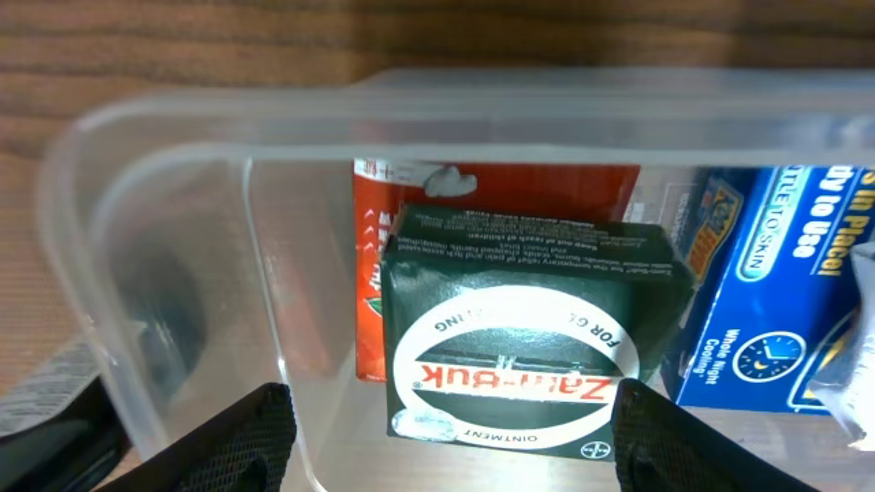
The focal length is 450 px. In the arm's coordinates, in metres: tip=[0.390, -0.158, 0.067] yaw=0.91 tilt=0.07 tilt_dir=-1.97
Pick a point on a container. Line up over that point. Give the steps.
Container: pixel (198, 178)
Where the gripper would land: (440, 362)
Offset right in the picture: about -0.090 m
Offset up in the picture: about 0.023 m
Picture right, in the arm's axes = (cos(yaw), sin(yaw)) = (cos(0.91), sin(0.91)) = (0.614, 0.790)
Picture up, in the arm's axes = (-sin(yaw), cos(yaw)) = (-0.790, 0.614)
Move = offset right * picture right + offset up * picture up = -0.090 * (0.614, 0.790) + 0.023 * (-0.790, 0.614) = (-0.073, -0.057) m
Target = tip + move = (0.390, -0.158) + (-0.073, -0.057) = (0.317, -0.215) m
Length of the move = sqrt((-0.073)^2 + (-0.057)^2) = 0.093 m
Lined up before the move (within 0.02 m)? 0.093 >= 0.02, so no
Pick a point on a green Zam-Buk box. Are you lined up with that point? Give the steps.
Green Zam-Buk box: pixel (536, 302)
Where the gripper would land: (440, 362)
Offset right in the picture: about 0.020 m
Offset up in the picture: about 0.018 m
Picture right, in the arm's axes = (cos(yaw), sin(yaw)) = (cos(0.91), sin(0.91)) = (0.614, 0.790)
Picture up, in the arm's axes = (-sin(yaw), cos(yaw)) = (-0.790, 0.614)
Move = offset right * picture right + offset up * picture up = 0.020 * (0.614, 0.790) + 0.018 * (-0.790, 0.614) = (-0.002, 0.027) m
Target = tip + move = (0.390, -0.158) + (-0.002, 0.027) = (0.388, -0.131) m
Length of the move = sqrt((-0.002)^2 + 0.027^2) = 0.027 m
Lined up (within 0.02 m)? 0.027 >= 0.02, so no
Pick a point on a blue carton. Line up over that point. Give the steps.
Blue carton: pixel (782, 219)
Where the gripper would land: (440, 362)
Offset right in the picture: about 0.086 m
Offset up in the picture: about 0.028 m
Picture right, in the arm's axes = (cos(yaw), sin(yaw)) = (cos(0.91), sin(0.91)) = (0.614, 0.790)
Picture up, in the arm's axes = (-sin(yaw), cos(yaw)) = (-0.790, 0.614)
Move = offset right * picture right + offset up * picture up = 0.086 * (0.614, 0.790) + 0.028 * (-0.790, 0.614) = (0.031, 0.085) m
Target = tip + move = (0.390, -0.158) + (0.031, 0.085) = (0.421, -0.073) m
Length of the move = sqrt(0.031^2 + 0.085^2) = 0.090 m
Lined up before the move (within 0.02 m)? 0.090 >= 0.02, so no
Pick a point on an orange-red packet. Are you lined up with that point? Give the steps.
Orange-red packet: pixel (579, 192)
Where the gripper would land: (440, 362)
Offset right in the picture: about 0.033 m
Offset up in the picture: about 0.034 m
Picture right, in the arm's axes = (cos(yaw), sin(yaw)) = (cos(0.91), sin(0.91)) = (0.614, 0.790)
Picture up, in the arm's axes = (-sin(yaw), cos(yaw)) = (-0.790, 0.614)
Move = offset right * picture right + offset up * picture up = 0.033 * (0.614, 0.790) + 0.034 * (-0.790, 0.614) = (-0.007, 0.047) m
Target = tip + move = (0.390, -0.158) + (-0.007, 0.047) = (0.383, -0.111) m
Length of the move = sqrt((-0.007)^2 + 0.047^2) = 0.048 m
Lined up (within 0.02 m)? 0.048 >= 0.02, so no
